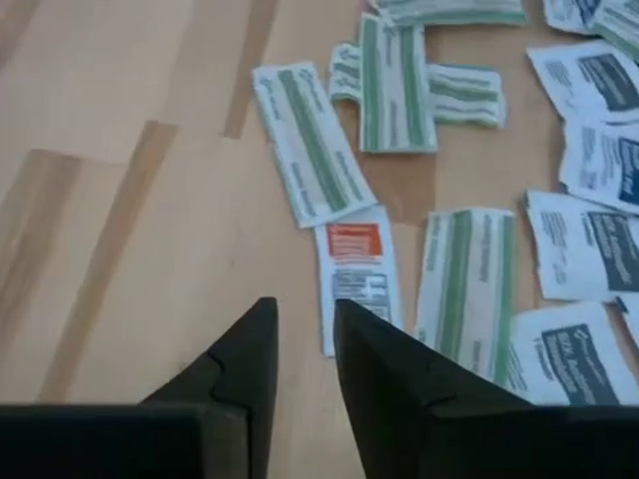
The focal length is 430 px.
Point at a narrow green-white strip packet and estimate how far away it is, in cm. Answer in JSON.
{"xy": [467, 266], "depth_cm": 17.4}
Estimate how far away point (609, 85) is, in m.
0.219
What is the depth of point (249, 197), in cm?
18.5
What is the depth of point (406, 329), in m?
0.163
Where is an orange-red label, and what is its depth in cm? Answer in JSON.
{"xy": [352, 238], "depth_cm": 17.9}
